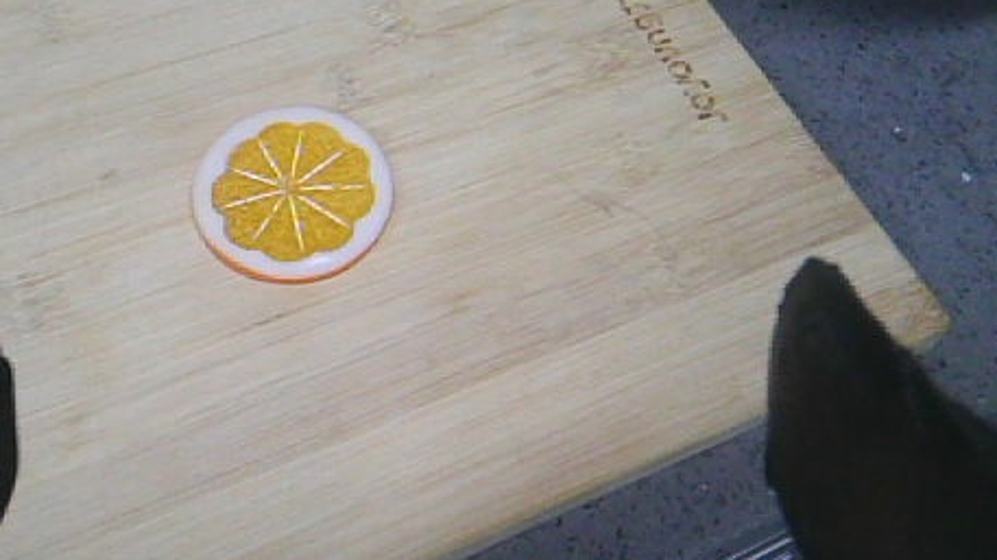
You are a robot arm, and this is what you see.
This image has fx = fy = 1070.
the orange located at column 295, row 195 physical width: 2.2 in
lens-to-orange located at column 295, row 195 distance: 12.1 in
